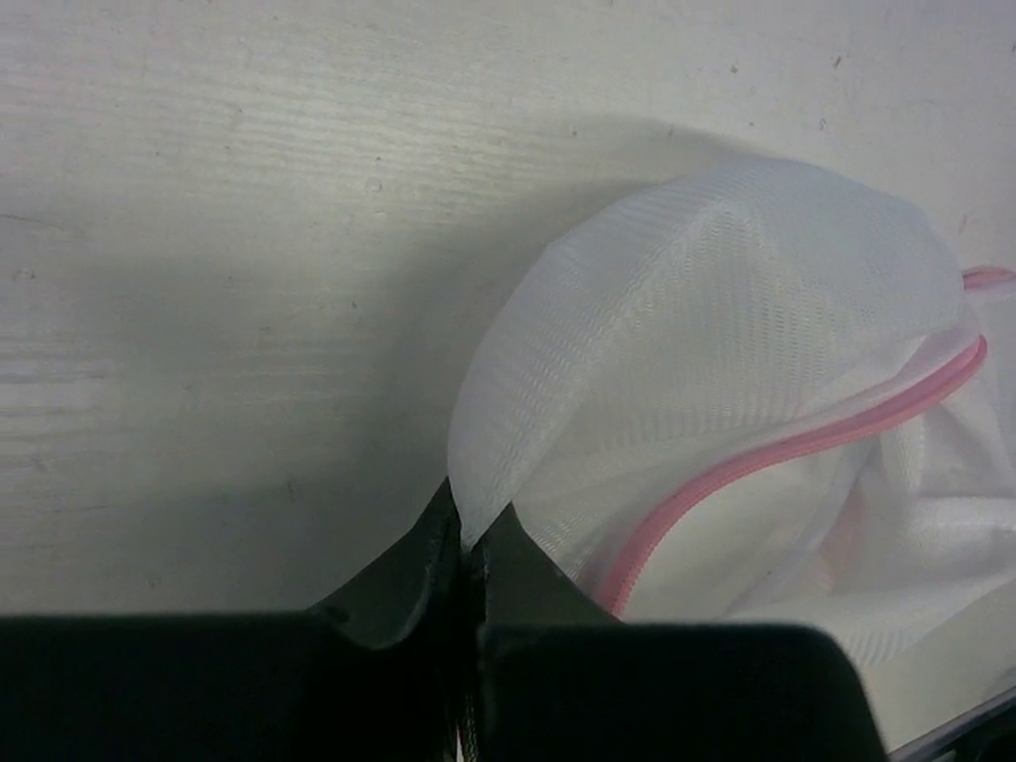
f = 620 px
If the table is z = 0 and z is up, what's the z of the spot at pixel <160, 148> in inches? 0.0 inches
